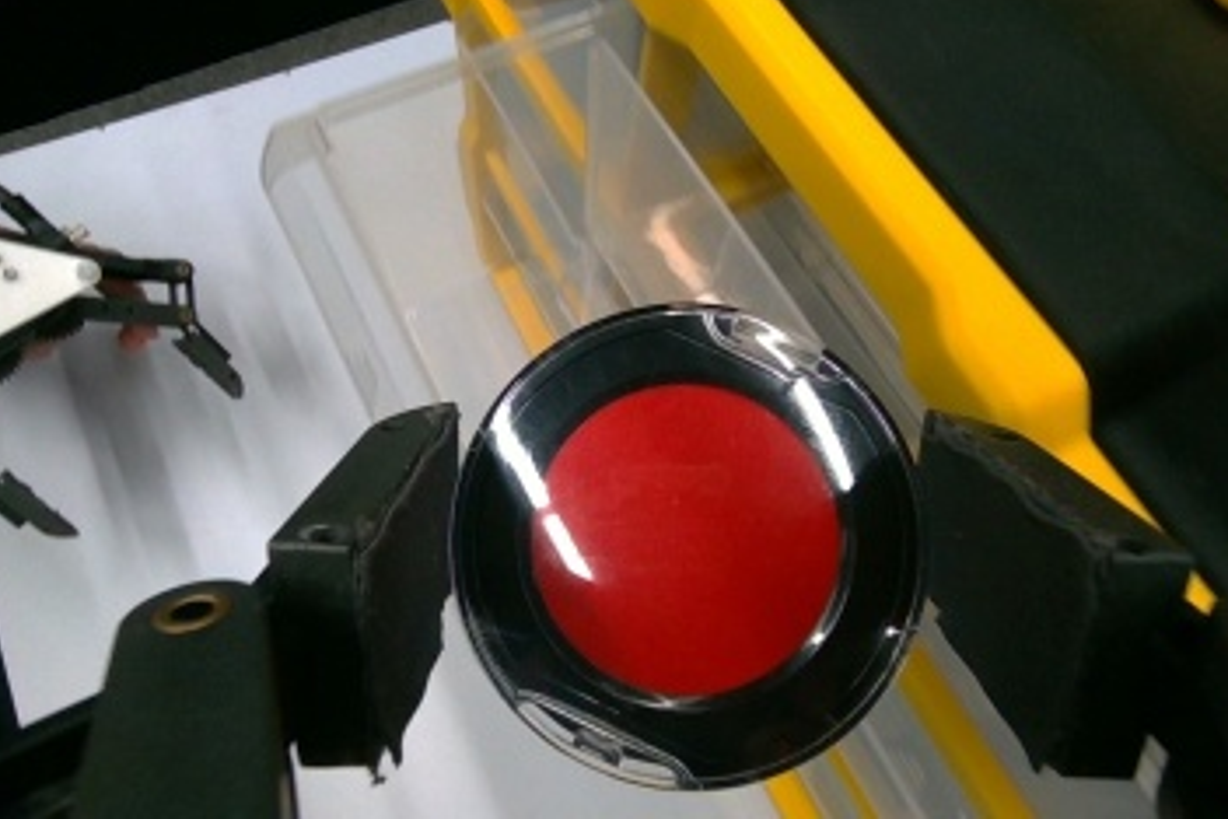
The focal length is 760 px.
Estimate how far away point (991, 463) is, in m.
0.08
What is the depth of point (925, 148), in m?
0.14
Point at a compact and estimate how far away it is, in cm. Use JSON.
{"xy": [690, 582], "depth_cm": 8.2}
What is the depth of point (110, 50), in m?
1.08
